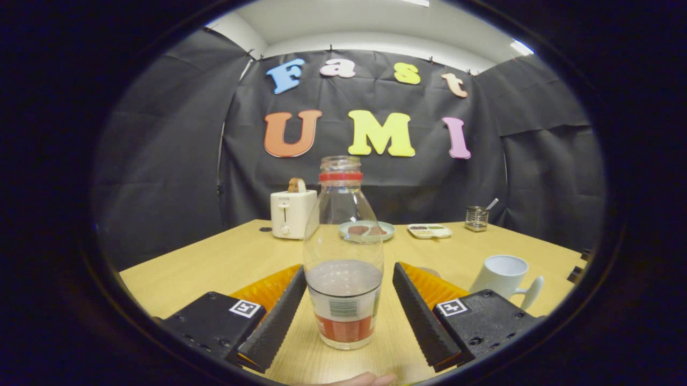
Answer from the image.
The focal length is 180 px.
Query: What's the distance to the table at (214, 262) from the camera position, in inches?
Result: Maybe 11.5 inches.
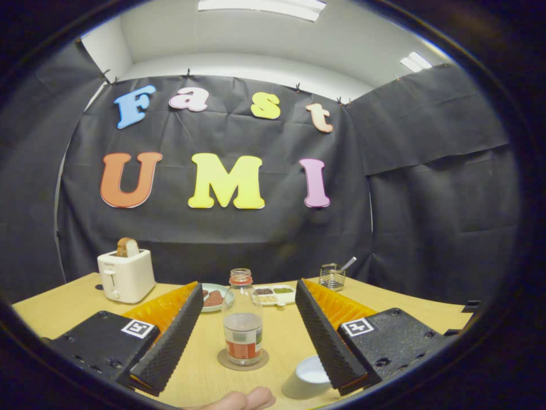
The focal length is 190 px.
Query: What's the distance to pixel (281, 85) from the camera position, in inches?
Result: Maybe 43.7 inches.
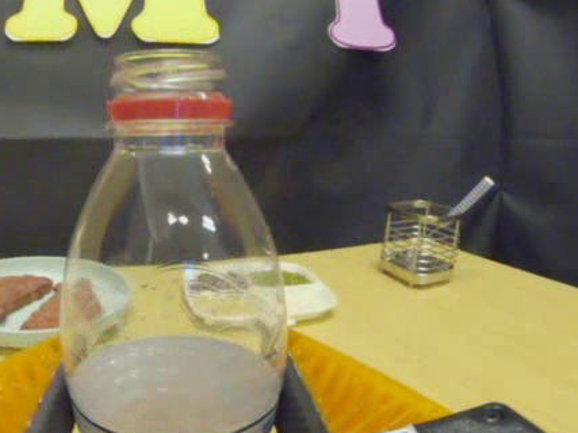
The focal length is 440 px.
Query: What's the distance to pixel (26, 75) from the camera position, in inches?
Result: Maybe 20.4 inches.
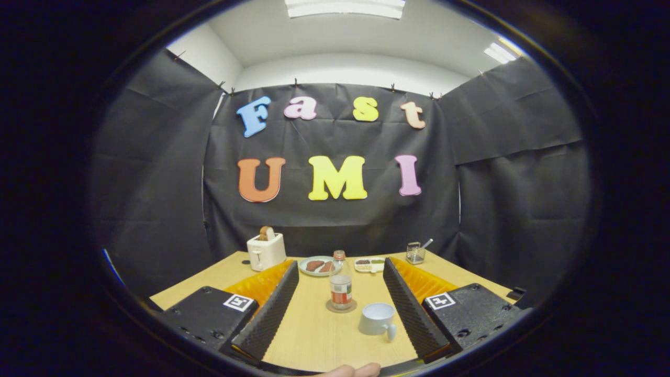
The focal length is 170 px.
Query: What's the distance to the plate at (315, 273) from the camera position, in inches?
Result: Maybe 24.7 inches.
